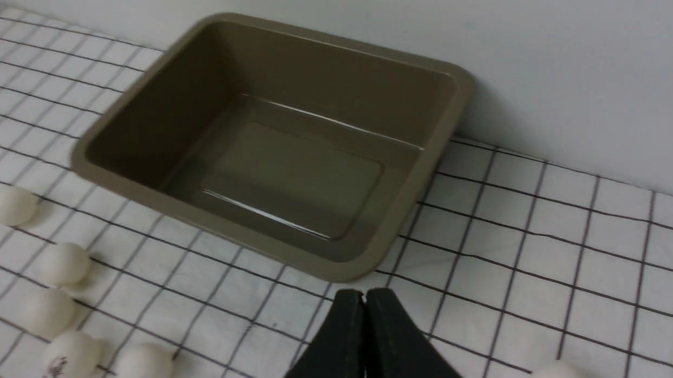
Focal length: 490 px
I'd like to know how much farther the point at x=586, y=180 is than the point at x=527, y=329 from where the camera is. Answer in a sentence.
I'd say 54 mm.
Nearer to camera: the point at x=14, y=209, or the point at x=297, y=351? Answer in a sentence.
That would be the point at x=297, y=351.
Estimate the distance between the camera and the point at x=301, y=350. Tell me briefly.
353 mm or so.
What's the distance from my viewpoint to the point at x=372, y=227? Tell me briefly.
398 mm from the camera.
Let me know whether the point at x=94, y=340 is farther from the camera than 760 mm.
no
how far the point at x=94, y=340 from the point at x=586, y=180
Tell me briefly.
About 404 mm.
